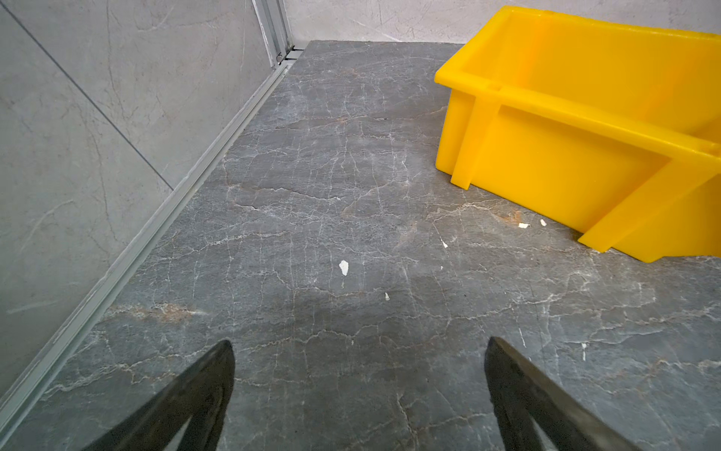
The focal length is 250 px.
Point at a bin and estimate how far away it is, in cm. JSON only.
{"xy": [582, 127], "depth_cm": 12.9}
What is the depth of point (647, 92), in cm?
18.1
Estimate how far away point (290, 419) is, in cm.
12.8
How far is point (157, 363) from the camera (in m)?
0.149
